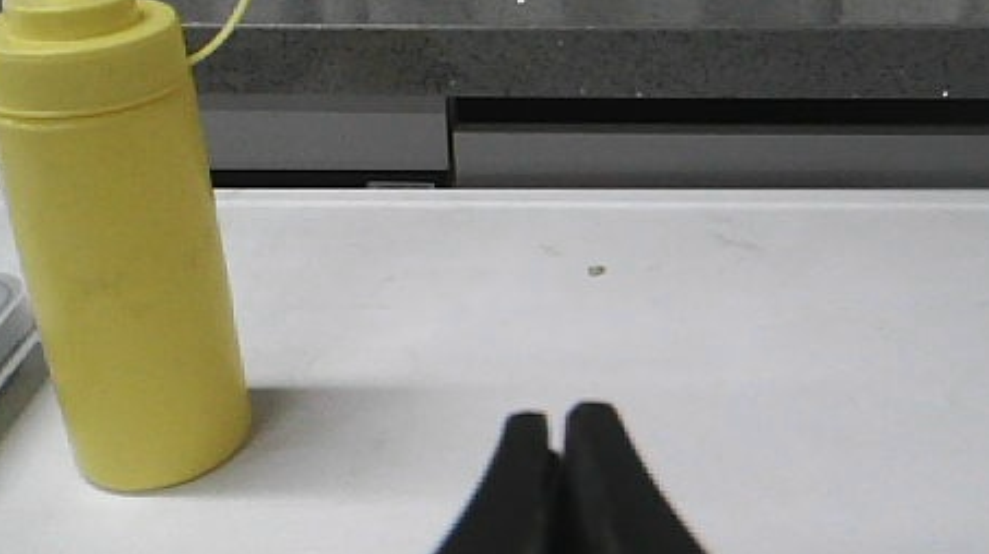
I need to know whether the bottle @ (88, 92) is less than 30 cm from the hand's fingertips.

Yes.

